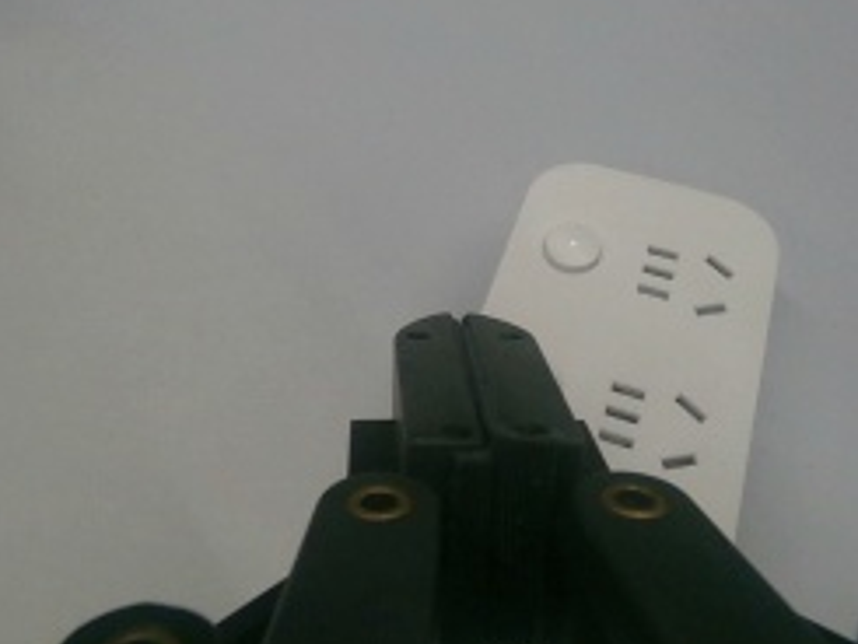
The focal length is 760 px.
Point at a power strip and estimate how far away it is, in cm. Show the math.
Position in the image: (635, 281)
Opposite edges: (489, 306), (757, 373)
Apparent span = sqrt((757 - 489)^2 + (373 - 306)^2) = 276 px
Actual span: about 6.5 cm
Depth = focal length * actual span / apparent span = 760 * 6.5 / 276 = 17.9 cm
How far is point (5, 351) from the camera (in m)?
0.23
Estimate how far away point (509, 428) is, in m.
0.08
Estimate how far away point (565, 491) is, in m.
0.07
